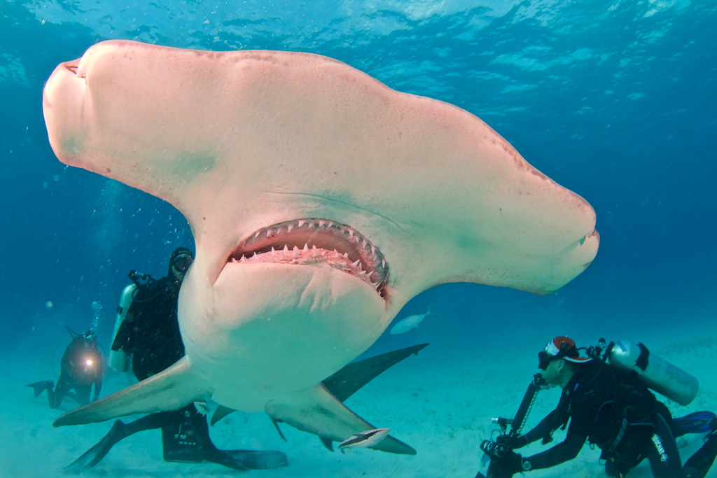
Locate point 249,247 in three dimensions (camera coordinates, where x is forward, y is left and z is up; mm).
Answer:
(1857, 569, -44)

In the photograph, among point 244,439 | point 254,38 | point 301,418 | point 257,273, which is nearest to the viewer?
point 257,273

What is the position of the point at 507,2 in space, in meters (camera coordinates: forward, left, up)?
(13.99, -5.86, 9.32)

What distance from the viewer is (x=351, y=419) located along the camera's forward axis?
3.79 metres

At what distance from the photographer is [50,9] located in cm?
1434

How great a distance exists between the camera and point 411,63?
16531 millimetres

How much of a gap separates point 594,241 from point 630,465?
3.83 metres

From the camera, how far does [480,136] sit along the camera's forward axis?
1.46m

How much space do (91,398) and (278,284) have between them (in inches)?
591

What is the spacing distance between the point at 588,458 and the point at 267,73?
23.0ft

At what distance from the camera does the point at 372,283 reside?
202cm

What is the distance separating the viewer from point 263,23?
14156 mm

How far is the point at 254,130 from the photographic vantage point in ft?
4.69

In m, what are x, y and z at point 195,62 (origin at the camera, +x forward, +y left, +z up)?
(1.29, 0.59, 0.64)

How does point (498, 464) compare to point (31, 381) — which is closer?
point (498, 464)

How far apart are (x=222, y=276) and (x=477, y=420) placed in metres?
9.62

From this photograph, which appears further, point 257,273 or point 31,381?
point 31,381

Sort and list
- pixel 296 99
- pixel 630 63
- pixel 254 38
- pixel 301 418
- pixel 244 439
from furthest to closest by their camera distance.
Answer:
pixel 630 63 → pixel 254 38 → pixel 244 439 → pixel 301 418 → pixel 296 99

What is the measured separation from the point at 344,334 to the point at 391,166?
1038 millimetres

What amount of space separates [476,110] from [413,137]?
68.0 feet

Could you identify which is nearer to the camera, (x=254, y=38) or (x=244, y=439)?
(x=244, y=439)

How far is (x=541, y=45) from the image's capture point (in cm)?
1641

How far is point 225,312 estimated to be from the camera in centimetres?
192
